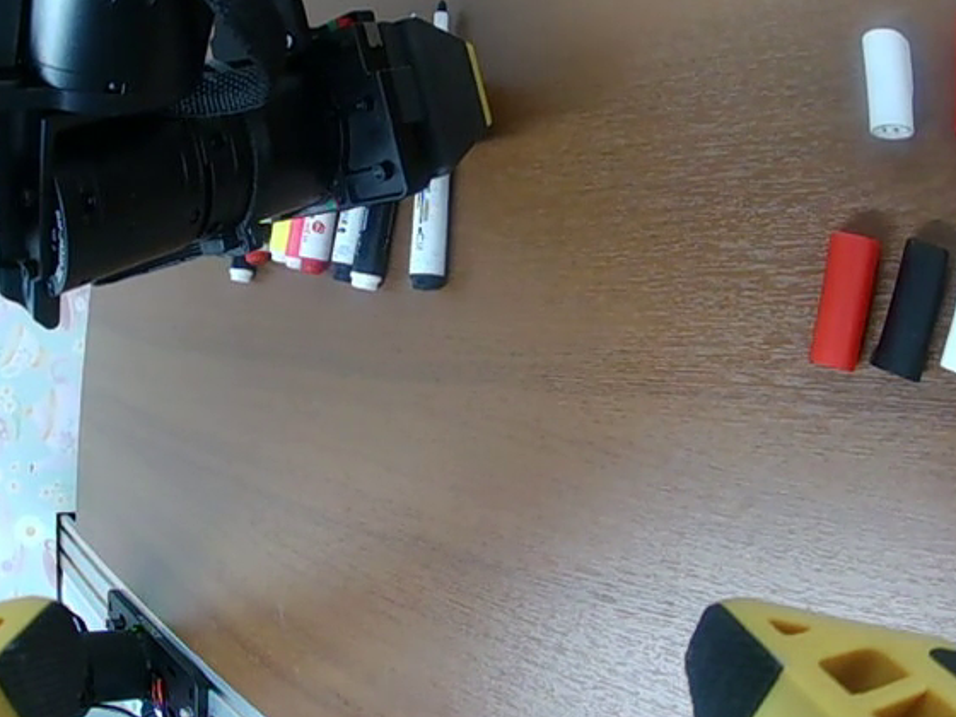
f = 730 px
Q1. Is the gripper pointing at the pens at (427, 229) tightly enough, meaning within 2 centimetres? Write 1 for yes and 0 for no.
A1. 0

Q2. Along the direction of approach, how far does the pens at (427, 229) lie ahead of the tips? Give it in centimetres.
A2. 23.1

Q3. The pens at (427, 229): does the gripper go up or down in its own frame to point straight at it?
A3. down

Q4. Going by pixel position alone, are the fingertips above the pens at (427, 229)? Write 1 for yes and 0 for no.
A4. 0

